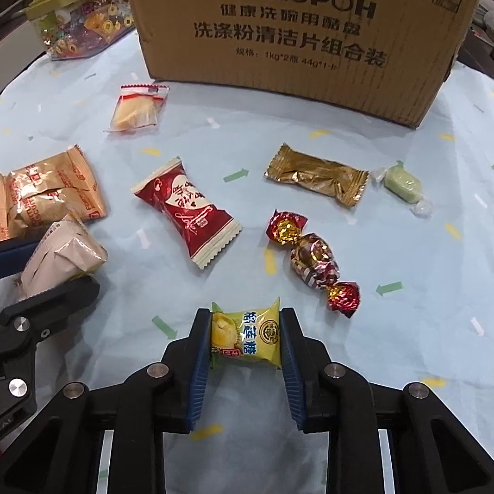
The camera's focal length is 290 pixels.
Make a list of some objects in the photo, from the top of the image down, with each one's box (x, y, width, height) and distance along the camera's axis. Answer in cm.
1. gold wrapped candy: [265, 144, 103, 63]; 15.9 cm
2. red candy packet: [132, 157, 109, 112]; 14.3 cm
3. light green candy: [384, 163, 39, 40]; 15.7 cm
4. brown twist-wrapped candy: [266, 211, 95, 107]; 13.0 cm

